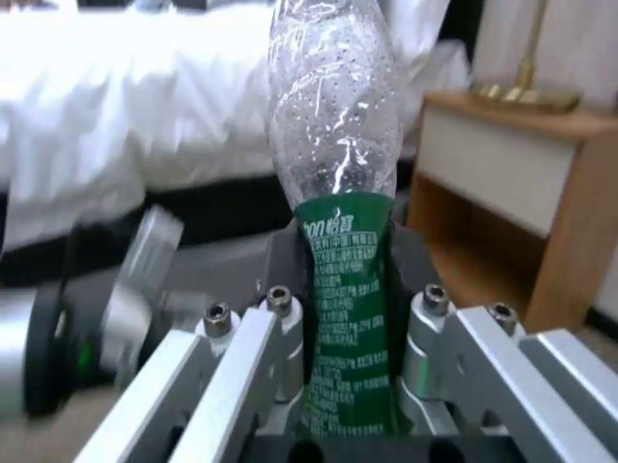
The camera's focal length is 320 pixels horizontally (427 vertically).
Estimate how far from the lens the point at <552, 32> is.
874 millimetres

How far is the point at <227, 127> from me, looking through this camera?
664 millimetres

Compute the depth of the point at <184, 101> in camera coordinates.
612 millimetres

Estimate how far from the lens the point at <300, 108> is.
110 millimetres

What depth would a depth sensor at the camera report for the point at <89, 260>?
675 millimetres

